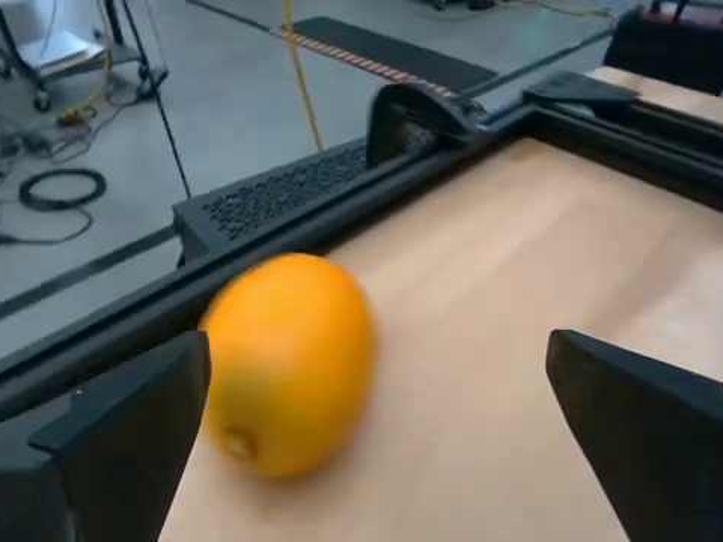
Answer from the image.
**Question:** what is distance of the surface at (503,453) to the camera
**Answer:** 169 mm.

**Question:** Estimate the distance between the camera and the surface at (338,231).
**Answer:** 248 mm.

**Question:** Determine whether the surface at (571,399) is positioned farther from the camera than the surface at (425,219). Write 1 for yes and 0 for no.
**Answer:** 0

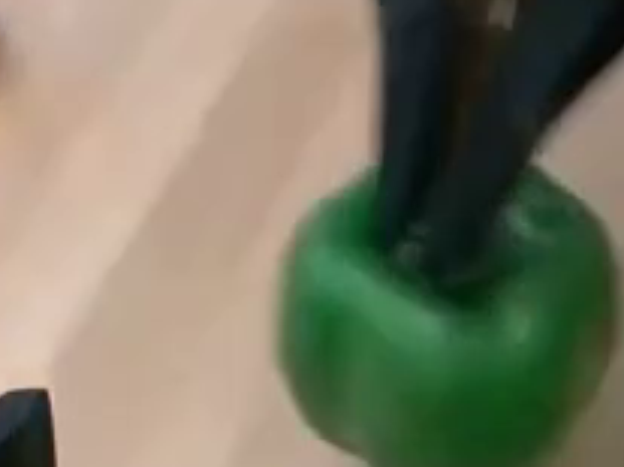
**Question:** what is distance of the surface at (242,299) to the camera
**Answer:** 344 mm.

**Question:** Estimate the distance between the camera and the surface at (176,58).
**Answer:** 419 mm.

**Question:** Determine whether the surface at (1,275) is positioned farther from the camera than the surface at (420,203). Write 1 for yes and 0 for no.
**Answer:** 1

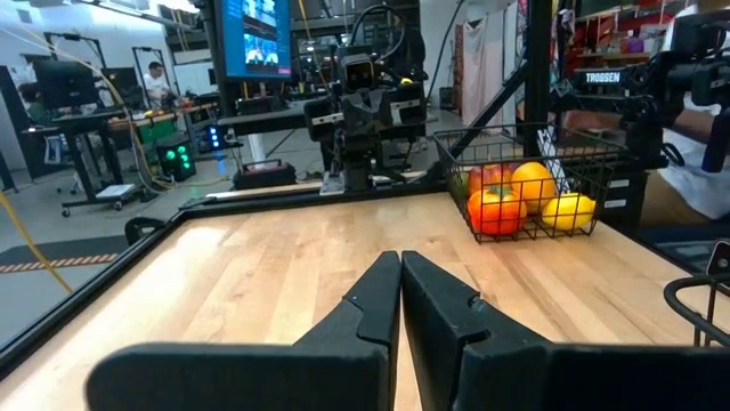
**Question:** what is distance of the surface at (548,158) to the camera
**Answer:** 583 mm.

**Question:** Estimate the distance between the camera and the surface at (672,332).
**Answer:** 328 mm.

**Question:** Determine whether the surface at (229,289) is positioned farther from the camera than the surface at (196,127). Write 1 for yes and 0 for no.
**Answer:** 0

